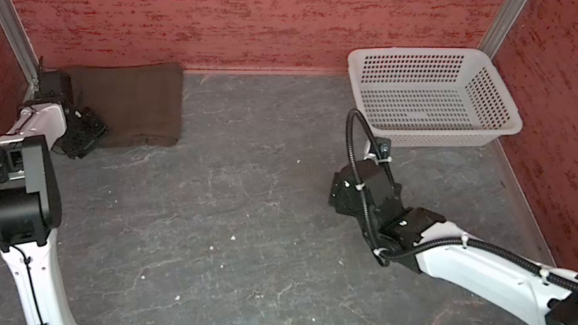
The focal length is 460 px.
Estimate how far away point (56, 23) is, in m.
1.151
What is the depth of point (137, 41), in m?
1.199
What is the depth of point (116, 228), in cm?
95.5
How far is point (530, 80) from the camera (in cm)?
105.2
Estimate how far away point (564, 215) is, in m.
0.939
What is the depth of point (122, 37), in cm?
119.2
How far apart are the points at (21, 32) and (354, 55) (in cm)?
83.9
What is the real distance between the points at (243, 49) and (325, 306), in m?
0.660
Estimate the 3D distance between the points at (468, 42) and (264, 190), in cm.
67.5
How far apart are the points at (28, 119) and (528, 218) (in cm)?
104.9
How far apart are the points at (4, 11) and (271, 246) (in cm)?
82.0
